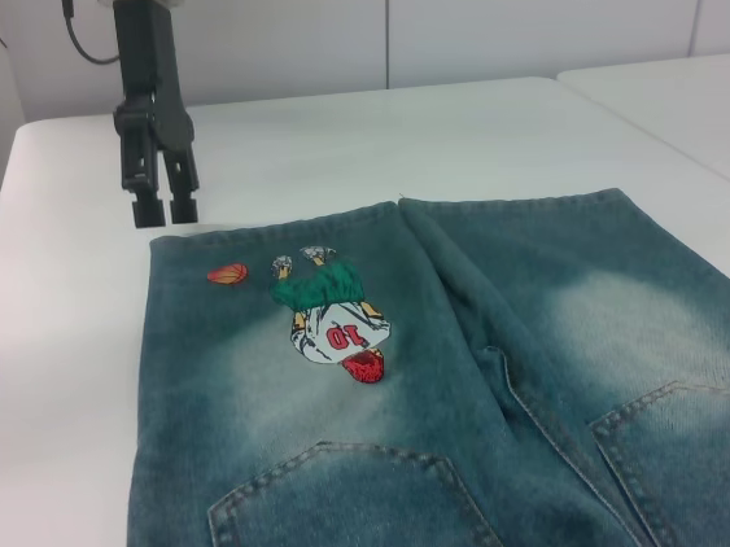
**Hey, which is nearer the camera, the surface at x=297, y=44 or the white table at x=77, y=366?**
The white table at x=77, y=366 is closer to the camera.

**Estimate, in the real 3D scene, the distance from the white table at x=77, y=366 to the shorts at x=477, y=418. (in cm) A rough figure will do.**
They're about 23 centimetres apart.

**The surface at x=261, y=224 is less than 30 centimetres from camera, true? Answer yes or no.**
no

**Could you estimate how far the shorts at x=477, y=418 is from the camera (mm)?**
Estimated at 389 millimetres.

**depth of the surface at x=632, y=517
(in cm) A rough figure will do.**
The depth is 34 centimetres.

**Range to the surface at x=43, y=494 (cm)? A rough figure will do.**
37 centimetres from the camera.

